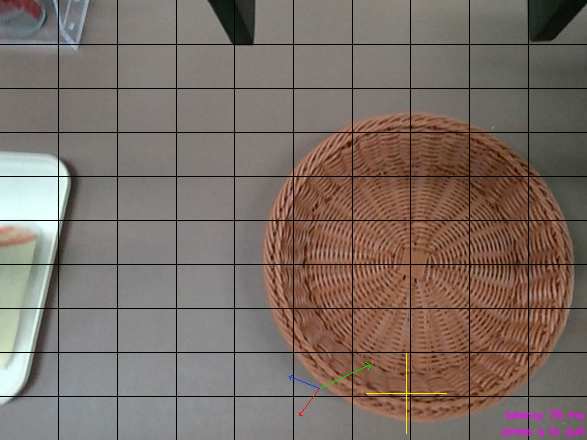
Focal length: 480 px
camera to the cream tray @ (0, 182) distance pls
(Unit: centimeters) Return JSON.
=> {"answer_cm": 55.3}
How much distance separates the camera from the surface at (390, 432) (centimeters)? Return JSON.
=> {"answer_cm": 45.4}
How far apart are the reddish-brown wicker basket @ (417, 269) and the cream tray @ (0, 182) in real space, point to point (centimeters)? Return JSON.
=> {"answer_cm": 47.0}
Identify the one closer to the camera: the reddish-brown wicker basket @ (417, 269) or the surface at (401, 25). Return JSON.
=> {"answer": "reddish-brown wicker basket @ (417, 269)"}
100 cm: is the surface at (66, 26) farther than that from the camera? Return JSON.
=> {"answer": false}
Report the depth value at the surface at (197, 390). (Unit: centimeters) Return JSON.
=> {"answer_cm": 48.0}
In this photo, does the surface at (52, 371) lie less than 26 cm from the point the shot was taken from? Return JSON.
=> {"answer": false}
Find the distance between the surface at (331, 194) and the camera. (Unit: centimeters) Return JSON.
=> {"answer_cm": 50.0}
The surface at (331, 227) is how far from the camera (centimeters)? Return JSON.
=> {"answer_cm": 49.7}
